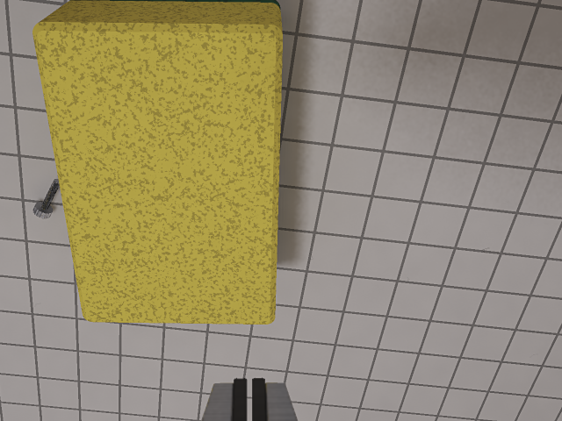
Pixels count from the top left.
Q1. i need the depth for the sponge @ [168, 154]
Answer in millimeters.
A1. Its depth is about 189 millimeters.

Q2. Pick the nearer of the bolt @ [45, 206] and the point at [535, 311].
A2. The closer one is the bolt @ [45, 206].

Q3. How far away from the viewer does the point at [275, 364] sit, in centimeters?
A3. It's roughly 28.9 centimeters from the lens.

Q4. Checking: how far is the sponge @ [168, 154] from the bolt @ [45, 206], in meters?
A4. Around 0.078 meters.

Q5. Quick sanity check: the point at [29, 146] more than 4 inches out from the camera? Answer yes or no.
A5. Yes

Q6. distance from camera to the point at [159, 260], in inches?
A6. 8.2 inches from the camera.

